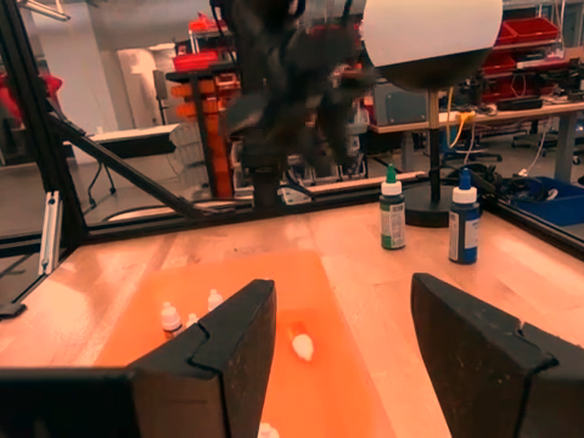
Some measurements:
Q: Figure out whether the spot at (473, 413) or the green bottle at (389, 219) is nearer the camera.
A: the spot at (473, 413)
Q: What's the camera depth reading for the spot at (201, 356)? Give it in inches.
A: 2.4 in
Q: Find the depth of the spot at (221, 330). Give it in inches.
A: 2.8 in
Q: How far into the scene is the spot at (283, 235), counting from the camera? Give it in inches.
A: 26.5 in
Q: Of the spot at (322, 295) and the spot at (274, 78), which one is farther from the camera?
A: the spot at (322, 295)
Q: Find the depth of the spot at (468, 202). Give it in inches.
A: 18.3 in
